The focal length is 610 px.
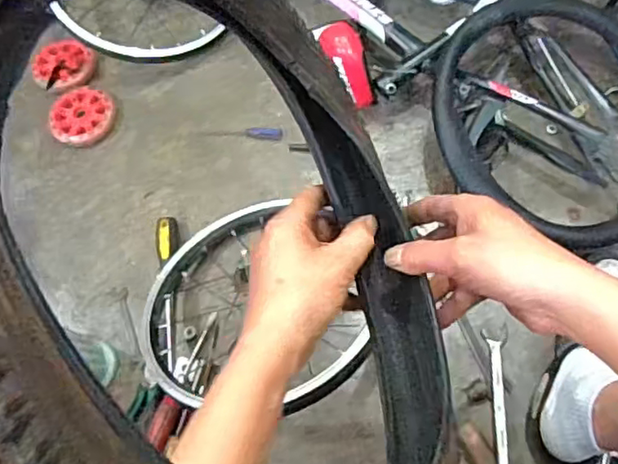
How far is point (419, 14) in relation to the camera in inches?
39.70

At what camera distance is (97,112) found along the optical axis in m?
0.986

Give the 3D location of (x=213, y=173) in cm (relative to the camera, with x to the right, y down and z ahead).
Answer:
(-14.5, -9.5, 96.6)

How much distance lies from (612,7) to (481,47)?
23.6cm

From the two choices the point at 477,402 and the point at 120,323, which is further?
the point at 120,323

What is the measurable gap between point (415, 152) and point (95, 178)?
497 mm

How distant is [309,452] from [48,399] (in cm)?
69.7

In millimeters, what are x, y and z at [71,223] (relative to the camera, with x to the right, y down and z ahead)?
(-344, -18, 938)

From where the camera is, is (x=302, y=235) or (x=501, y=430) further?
(x=501, y=430)

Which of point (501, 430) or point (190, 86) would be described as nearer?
point (501, 430)

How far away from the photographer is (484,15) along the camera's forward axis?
2.654 ft

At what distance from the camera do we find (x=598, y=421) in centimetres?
63.4

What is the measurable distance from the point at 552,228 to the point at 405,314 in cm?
43.0

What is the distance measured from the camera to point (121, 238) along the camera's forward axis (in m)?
0.929

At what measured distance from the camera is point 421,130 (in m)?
0.931

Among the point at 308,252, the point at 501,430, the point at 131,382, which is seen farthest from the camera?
the point at 131,382

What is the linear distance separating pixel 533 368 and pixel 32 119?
825 mm

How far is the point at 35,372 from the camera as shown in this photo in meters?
0.158

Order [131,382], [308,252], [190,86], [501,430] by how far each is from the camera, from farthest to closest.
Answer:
[190,86], [131,382], [501,430], [308,252]

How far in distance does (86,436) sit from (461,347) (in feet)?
2.338

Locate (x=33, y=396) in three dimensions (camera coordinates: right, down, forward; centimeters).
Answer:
(-6.4, 3.7, 15.5)

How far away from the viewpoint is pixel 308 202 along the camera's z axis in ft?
1.505

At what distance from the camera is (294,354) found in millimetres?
403
